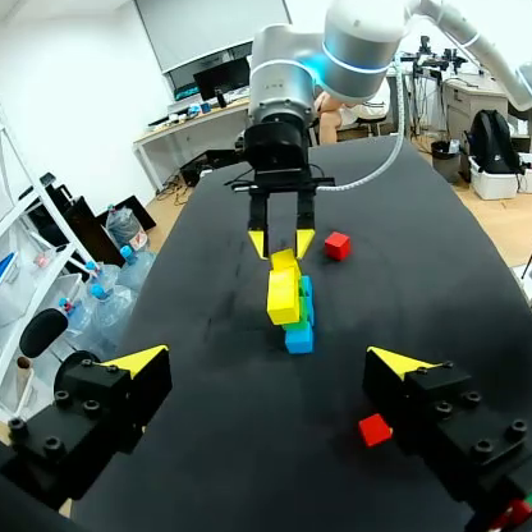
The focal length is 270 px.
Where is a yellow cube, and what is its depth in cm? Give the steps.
Position in the image: (283, 284)
Edges: (282, 269), (284, 324)
Size in the image = sqrt((284 - 282)^2 + (324 - 269)^2) = 55 px
True size ≈ 6.6 cm
Distance = focal length * true size / size in the image = 270 * 6.6 / 55 = 32.4 cm
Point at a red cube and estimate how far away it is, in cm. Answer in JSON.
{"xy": [336, 246], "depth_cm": 41.7}
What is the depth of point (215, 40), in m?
2.468
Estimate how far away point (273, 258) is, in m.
0.346
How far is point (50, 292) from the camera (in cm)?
137.0
